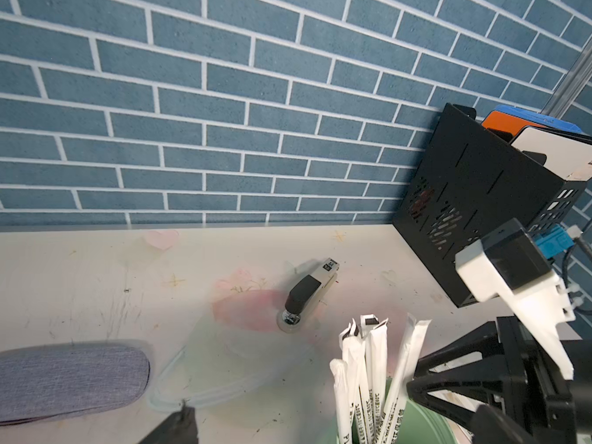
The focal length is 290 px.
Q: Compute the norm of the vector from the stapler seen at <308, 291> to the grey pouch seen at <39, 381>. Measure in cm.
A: They're about 29.5 cm apart.
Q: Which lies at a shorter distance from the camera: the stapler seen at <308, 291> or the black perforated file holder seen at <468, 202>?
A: Pretty sure it's the stapler.
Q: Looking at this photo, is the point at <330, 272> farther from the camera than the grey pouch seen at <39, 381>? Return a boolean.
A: true
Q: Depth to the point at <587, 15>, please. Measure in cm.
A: Approximately 52.7 cm.
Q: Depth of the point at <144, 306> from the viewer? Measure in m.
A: Somewhere near 0.423 m.
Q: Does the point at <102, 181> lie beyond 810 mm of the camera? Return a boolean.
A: false
